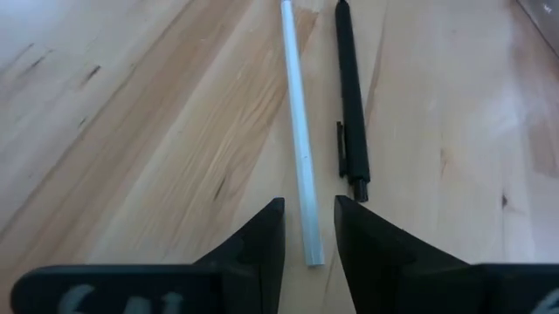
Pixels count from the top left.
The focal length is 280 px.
Is the pointing axis of your fingers within 0.5 inches of the black pen at [352, 158]? Reply YES or NO.
NO
After going 0.44 inches forward, am I still short of the black pen at [352, 158]? Reply YES or NO.
YES
